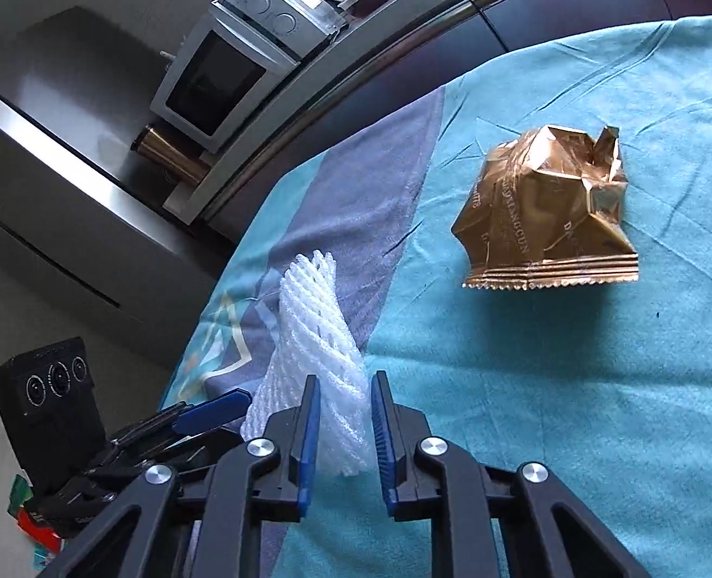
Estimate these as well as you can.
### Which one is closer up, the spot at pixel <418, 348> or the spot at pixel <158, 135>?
the spot at pixel <418, 348>

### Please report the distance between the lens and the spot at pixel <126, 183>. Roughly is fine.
639 mm

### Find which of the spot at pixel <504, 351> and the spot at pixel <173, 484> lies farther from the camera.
the spot at pixel <504, 351>

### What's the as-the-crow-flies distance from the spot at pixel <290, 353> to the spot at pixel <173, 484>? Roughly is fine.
85 mm

